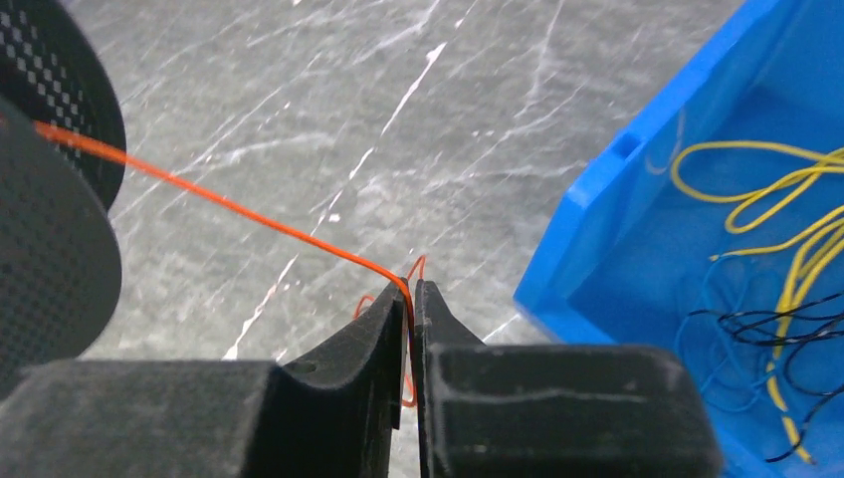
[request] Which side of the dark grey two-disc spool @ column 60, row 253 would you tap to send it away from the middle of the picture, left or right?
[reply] Right.
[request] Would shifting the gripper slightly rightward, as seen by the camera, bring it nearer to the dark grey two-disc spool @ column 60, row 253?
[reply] No.
